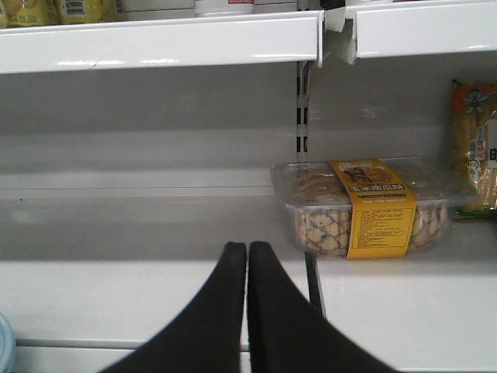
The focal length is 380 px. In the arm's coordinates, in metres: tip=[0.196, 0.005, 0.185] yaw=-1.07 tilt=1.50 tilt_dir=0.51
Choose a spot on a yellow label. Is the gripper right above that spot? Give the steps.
Yellow label: at (384, 202)
Spot straight below the gripper: below the picture
Offset right in the picture ≈ 0.150 m
Offset up in the picture ≈ 0.295 m
Picture right, in the arm's axes = (cos(yaw), sin(yaw)) = (cos(-1.07), sin(-1.07)) = (0.480, -0.877)
Picture up, in the arm's axes = (-sin(yaw), cos(yaw)) = (0.877, 0.480)
Move = offset right × picture right + offset up × picture up = 0.150 × (0.480, -0.877) + 0.295 × (0.877, 0.480) = (0.331, 0.010) m
Goal = tip + move = (0.196, 0.005) + (0.331, 0.010) = (0.527, 0.015) m
Length of the move = √(0.331² + 0.010²) = 0.331 m
Lined up (within 0.02 m)? 0.331 ≥ 0.02, so no
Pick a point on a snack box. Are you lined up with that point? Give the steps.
Snack box: at (313, 194)
Spot straight below the gripper: below the picture
Offset right in the picture ≈ 0.075 m
Offset up in the picture ≈ 0.334 m
Picture right, in the arm's axes = (cos(yaw), sin(yaw)) = (cos(-1.07), sin(-1.07)) = (0.480, -0.877)
Picture up, in the arm's axes = (-sin(yaw), cos(yaw)) = (0.877, 0.480)
Move = offset right × picture right + offset up × picture up = 0.075 × (0.480, -0.877) + 0.334 × (0.877, 0.480) = (0.329, 0.095) m
Goal = tip + move = (0.196, 0.005) + (0.329, 0.095) = (0.525, 0.100) m
Length of the move = √(0.329² + 0.095²) = 0.342 m
Lined up (within 0.02 m)? 0.342 ≥ 0.02, so no
